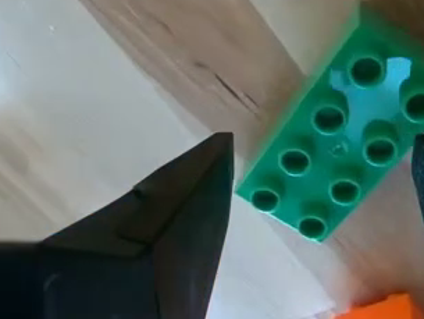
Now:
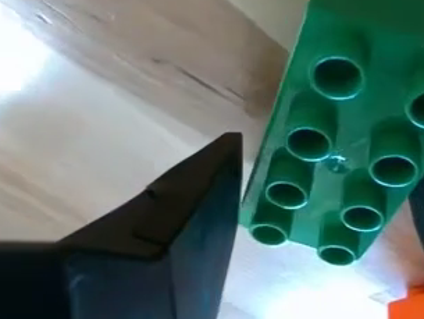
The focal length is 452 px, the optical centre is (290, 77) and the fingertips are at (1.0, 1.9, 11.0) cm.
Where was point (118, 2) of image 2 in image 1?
[187, 15]
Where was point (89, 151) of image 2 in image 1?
[107, 139]
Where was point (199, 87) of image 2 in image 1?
[226, 92]
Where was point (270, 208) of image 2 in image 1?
[274, 175]
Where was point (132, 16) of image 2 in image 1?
[194, 27]
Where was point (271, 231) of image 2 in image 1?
[269, 196]
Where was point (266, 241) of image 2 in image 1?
[260, 206]
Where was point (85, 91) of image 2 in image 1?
[130, 83]
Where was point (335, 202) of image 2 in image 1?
[321, 179]
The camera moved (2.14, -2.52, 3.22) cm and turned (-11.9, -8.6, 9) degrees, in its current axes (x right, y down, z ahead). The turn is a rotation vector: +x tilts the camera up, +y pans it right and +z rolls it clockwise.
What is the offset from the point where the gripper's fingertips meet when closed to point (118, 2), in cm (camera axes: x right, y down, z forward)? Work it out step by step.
Match in image 1: (187, 15)
Lens distortion: small
Without the rotation = (187, 15) rotated by (11.9, 8.6, -9) degrees = (237, -70)
Disparity in x = 237 − 118 = 119 px
Pixels from centre = 237 − 290 = -53 px
Depth = (focal length × move right − pixels from centre × move ahead) ÷ disparity = (452 × 2.14 − (-53) × 3.22) ÷ 119 = (967.28 − (-170.66)) ÷ 119 = 1137.94 ÷ 119 = 9.6 cm
Right of the camera = (x − centre x) × depth ÷ focal length = (118 − 290) × 9.6 ÷ 452 = -3.7 cm
Down from the camera = (y − centre y) × depth ÷ focal length = (2 − 77) × 9.6 ÷ 452 = -1.6 cm
Offset = (right, down, depth) − fingertips = (-3.7, -1.6, 9.6) − (1.0, 1.9, 11.0) = (-4.7, -3.5, -1.4) cm
Between the fingers? no
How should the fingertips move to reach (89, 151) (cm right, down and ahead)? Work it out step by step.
Match in image 1: (107, 139)
Lens distortion: small
Without the rotation = (107, 139) rotated by (11.9, 8.6, -9) degrees = (188, 65)
Disparity in x = 188 − 89 = 99 px
Pixels from centre = 188 − 290 = -102 px
Depth = (focal length × move right − pixels from centre × move ahead) ÷ disparity = (452 × 2.14 − (-102) × 3.22) ÷ 99 = (967.28 − (-328.44)) ÷ 99 = 1295.72 ÷ 99 = 13.1 cm
Right of the camera = (x − centre x) × depth ÷ focal length = (89 − 290) × 13.1 ÷ 452 = -5.8 cm
Down from the camera = (y − centre y) × depth ÷ focal length = (151 − 77) × 13.1 ÷ 452 = 2.1 cm
Offset = (right, down, depth) − fingertips = (-5.8, 2.1, 13.1) − (1.0, 1.9, 11.0) = (-6.8, 0.2, 2.1) cm
Between the fingers? no
